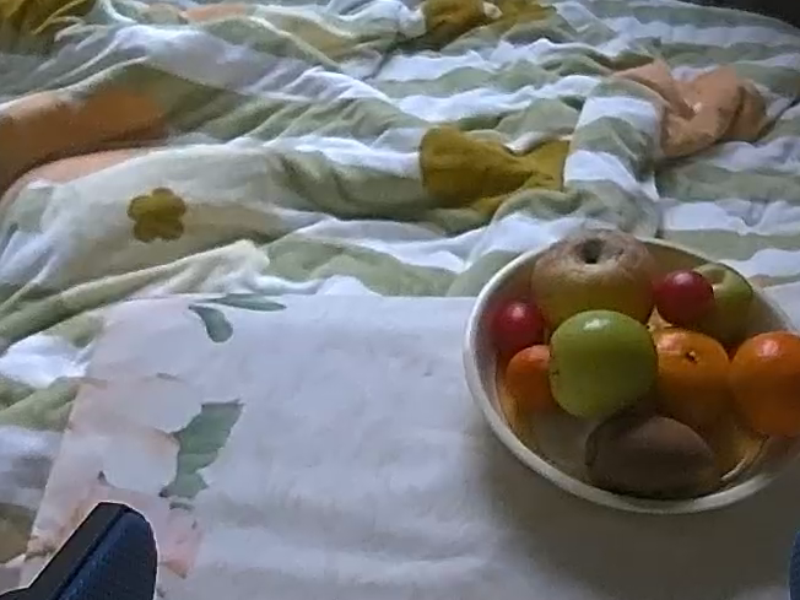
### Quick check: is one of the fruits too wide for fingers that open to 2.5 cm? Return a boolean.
True

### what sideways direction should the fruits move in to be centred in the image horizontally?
Left.

